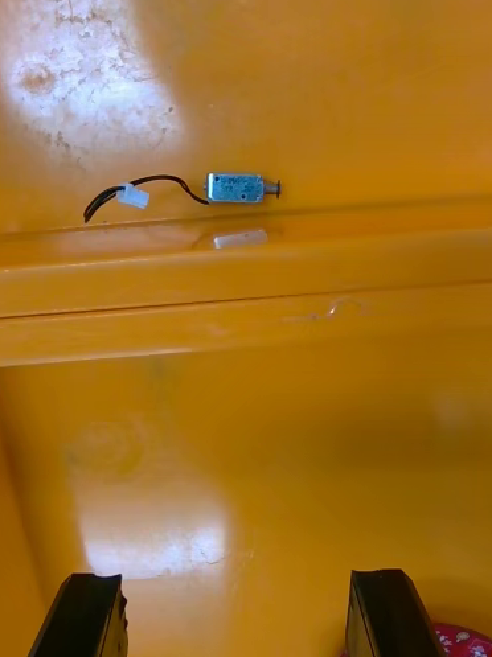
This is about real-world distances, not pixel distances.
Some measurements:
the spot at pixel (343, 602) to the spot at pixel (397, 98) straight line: 0.231 meters
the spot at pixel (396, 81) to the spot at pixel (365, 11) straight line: 0.026 meters
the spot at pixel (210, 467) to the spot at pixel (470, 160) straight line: 0.168 meters
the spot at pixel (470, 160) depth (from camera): 0.199 meters
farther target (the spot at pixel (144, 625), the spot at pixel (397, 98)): the spot at pixel (144, 625)
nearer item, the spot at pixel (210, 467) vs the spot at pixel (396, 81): the spot at pixel (396, 81)
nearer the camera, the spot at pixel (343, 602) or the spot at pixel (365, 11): the spot at pixel (365, 11)
